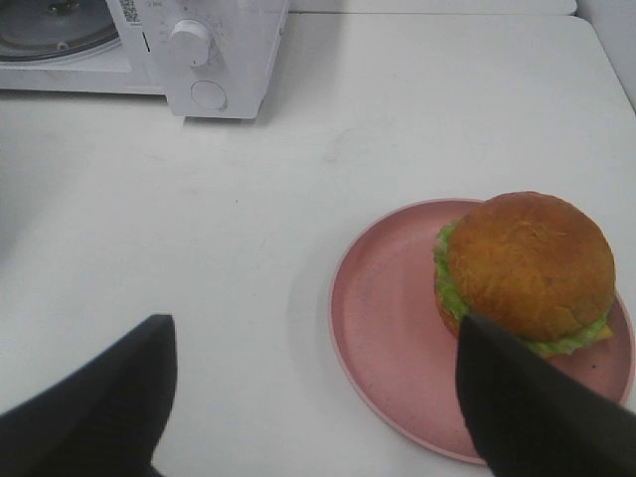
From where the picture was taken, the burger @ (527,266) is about 12.2 in away.
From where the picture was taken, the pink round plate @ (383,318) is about 15.0 in away.
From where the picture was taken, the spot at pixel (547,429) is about 3.2 in away.
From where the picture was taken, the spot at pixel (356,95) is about 22.2 in away.
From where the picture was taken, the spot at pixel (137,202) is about 18.7 in away.
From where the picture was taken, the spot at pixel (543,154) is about 19.5 in away.
